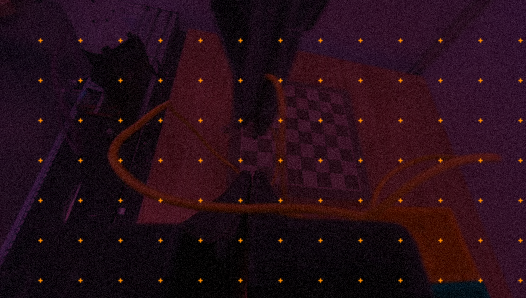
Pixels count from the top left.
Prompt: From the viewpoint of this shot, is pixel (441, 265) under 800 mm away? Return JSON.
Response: {"estimate": true}

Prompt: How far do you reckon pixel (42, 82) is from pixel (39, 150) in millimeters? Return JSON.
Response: {"estimate_mm": 155}

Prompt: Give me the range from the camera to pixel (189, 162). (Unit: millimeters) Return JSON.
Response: {"estimate_mm": 505}

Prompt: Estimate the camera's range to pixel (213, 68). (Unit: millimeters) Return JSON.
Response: {"estimate_mm": 639}

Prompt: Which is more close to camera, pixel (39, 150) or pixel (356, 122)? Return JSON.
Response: {"estimate": "pixel (39, 150)"}

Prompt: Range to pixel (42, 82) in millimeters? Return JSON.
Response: {"estimate_mm": 514}

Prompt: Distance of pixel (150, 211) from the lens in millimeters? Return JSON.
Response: {"estimate_mm": 445}

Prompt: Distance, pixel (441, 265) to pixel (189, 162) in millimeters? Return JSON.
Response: {"estimate_mm": 505}

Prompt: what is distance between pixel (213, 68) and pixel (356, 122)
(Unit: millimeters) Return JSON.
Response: {"estimate_mm": 358}

